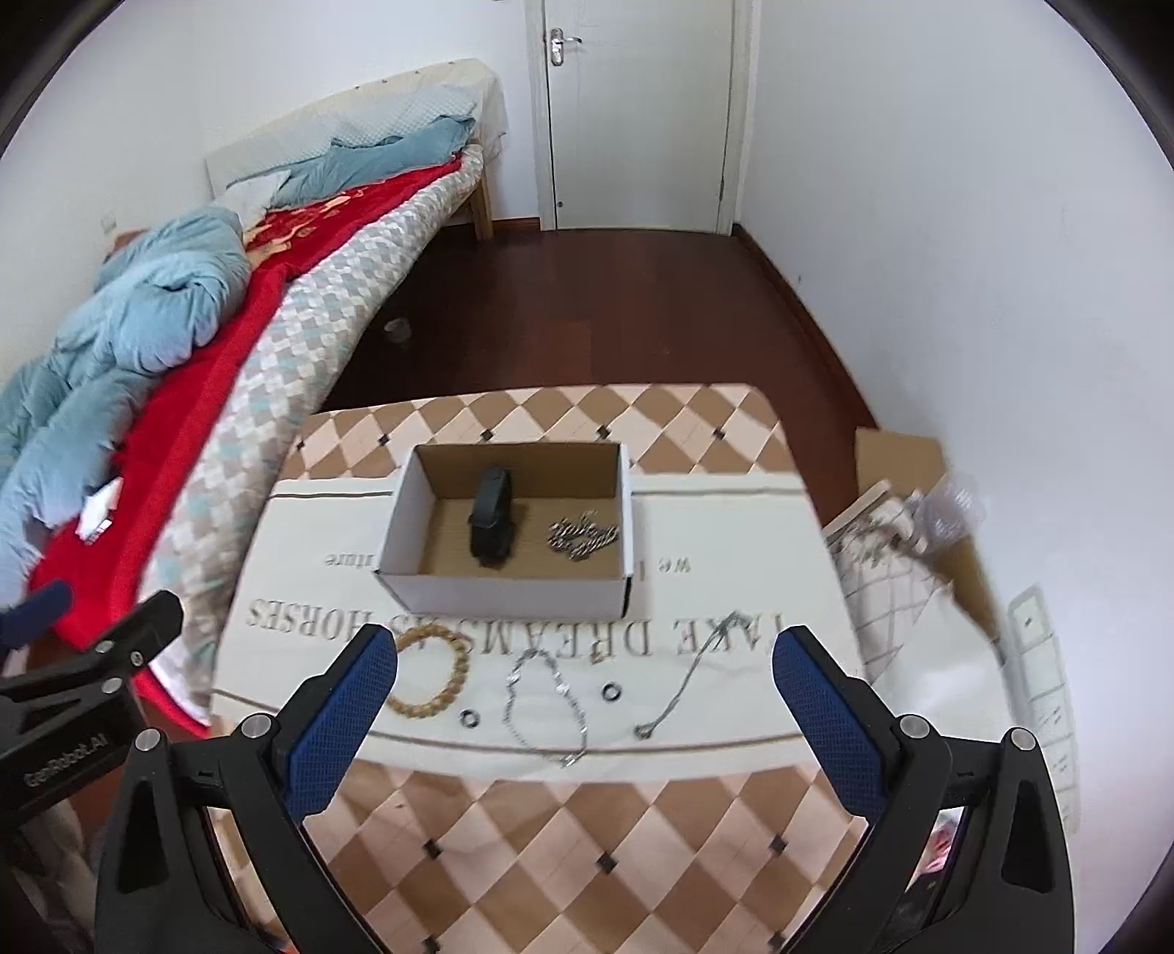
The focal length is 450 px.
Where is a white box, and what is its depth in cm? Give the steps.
Location: (548, 472)
Edge pixels: (504, 619), (506, 444)
Apparent size = sqrt((506 - 504)^2 + (619 - 444)^2) = 175 px
Real size ≈ 14.0 cm
Distance from the camera = focal length * real size / apparent size = 450 * 14.0 / 175 = 36.0 cm
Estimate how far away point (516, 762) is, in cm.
27.7
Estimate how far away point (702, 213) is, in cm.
184.0
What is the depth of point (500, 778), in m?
0.270
